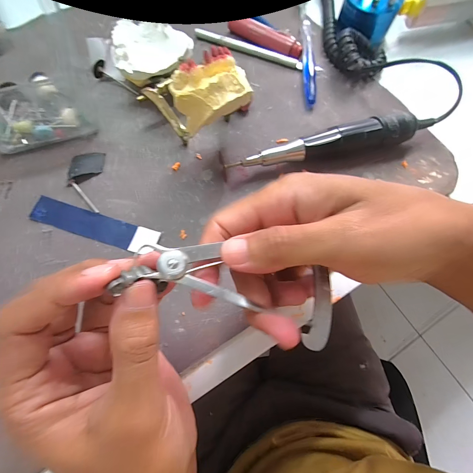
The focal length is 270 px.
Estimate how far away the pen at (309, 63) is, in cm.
28.1
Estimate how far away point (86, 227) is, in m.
0.211
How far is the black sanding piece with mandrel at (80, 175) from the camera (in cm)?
22.6
